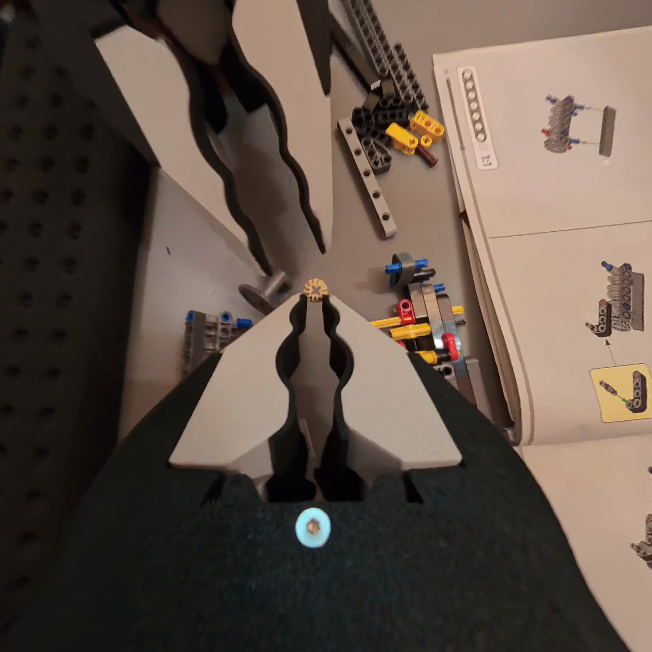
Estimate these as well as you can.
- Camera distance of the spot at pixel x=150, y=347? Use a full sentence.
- The estimated depth of the spot at pixel x=150, y=347 from the camera is 0.183 m.
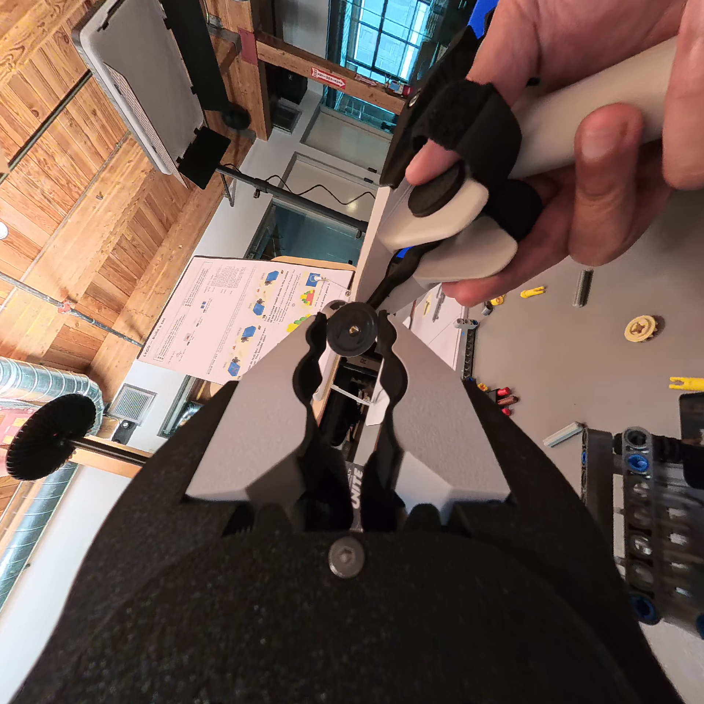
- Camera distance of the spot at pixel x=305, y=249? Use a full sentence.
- The estimated depth of the spot at pixel x=305, y=249 from the camera is 4.774 m.
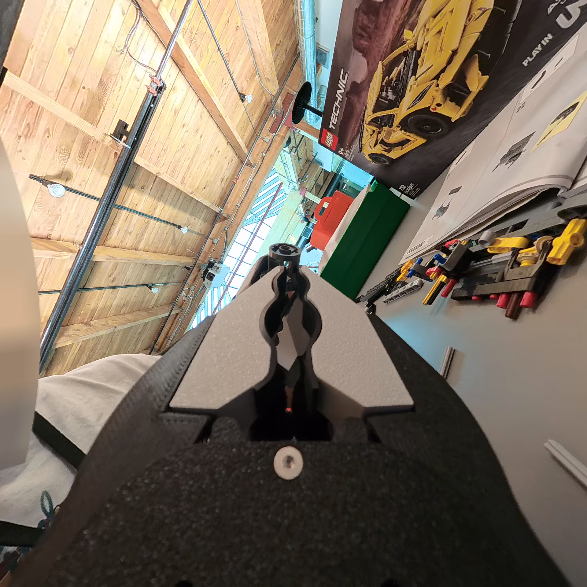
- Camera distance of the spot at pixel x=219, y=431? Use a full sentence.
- The estimated depth of the spot at pixel x=219, y=431 from the camera is 0.058 m.
